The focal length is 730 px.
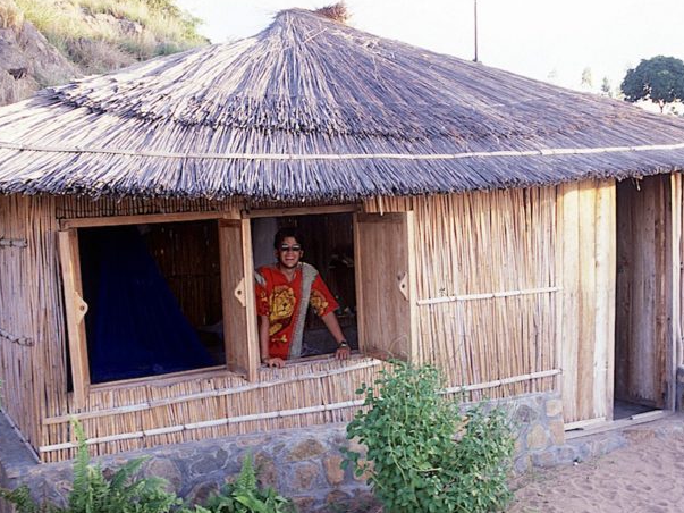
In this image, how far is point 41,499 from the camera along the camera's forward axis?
4002 mm

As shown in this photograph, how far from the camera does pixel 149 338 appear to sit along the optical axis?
574 cm

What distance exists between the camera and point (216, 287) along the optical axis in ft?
24.2

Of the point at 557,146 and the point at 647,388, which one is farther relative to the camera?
the point at 647,388

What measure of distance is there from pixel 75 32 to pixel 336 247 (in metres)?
11.2

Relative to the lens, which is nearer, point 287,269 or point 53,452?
point 53,452

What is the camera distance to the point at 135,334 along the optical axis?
18.7 feet

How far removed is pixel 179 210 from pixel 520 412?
2.71 m

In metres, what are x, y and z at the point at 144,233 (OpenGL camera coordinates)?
(-1.86, 0.22, -6.85)

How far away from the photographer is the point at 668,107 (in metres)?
26.3

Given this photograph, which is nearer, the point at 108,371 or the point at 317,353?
the point at 108,371

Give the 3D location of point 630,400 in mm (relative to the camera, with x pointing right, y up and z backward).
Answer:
(2433, -1212, -6131)

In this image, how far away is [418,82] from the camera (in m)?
5.62

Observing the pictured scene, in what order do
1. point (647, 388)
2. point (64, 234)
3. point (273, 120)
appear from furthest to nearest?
point (647, 388), point (273, 120), point (64, 234)

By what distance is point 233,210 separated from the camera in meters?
4.35

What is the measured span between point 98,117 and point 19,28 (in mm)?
10940

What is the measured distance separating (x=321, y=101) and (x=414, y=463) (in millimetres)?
2524

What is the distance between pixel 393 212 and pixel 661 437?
115 inches

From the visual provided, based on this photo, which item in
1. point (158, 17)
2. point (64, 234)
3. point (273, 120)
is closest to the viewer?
point (64, 234)

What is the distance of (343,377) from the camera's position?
4.76m

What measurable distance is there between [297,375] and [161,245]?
124 inches

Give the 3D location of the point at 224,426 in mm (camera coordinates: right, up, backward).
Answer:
(-725, -1043, -4461)

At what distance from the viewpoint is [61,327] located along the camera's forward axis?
4122mm
